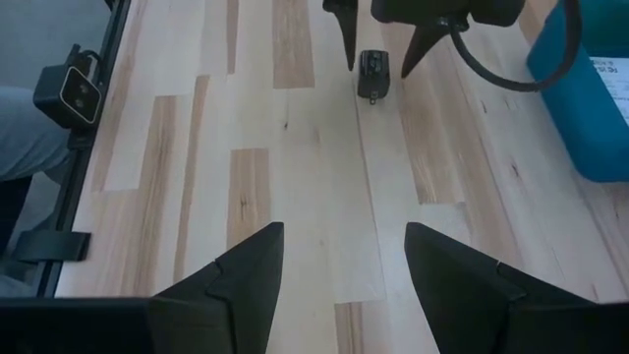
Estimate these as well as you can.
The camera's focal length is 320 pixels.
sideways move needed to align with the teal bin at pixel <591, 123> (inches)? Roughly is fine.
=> right 9 in
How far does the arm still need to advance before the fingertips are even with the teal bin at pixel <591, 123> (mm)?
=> 192 mm
